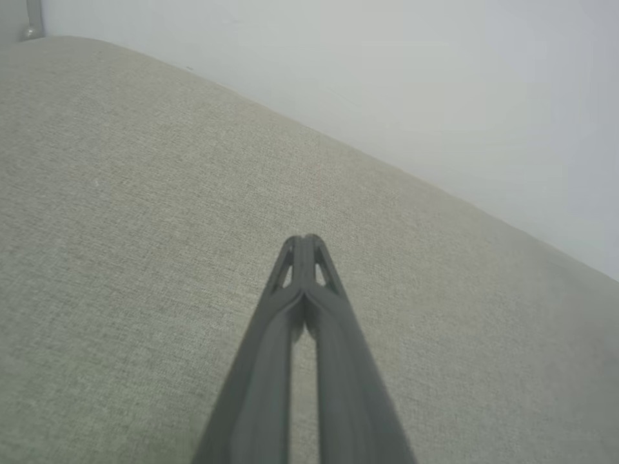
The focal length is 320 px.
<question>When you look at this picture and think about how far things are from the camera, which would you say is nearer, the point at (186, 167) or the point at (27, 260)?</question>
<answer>the point at (27, 260)</answer>
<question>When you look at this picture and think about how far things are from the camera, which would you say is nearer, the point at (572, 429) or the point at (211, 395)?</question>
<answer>the point at (211, 395)</answer>
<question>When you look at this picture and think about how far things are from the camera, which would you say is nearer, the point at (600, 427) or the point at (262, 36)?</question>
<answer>the point at (600, 427)</answer>
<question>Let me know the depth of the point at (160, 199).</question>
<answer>about 9.4 inches</answer>
